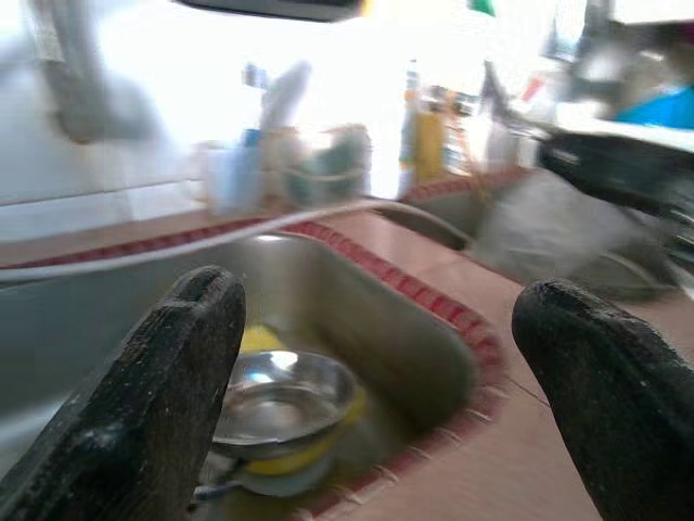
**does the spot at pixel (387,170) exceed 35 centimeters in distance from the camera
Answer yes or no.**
yes

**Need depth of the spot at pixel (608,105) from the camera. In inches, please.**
29.4 inches

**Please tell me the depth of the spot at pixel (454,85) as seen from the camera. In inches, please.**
24.8 inches

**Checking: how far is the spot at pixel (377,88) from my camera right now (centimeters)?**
50.7 centimeters

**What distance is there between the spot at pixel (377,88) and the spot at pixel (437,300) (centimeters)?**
28.7 centimeters

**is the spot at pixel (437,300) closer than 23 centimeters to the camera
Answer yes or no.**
no

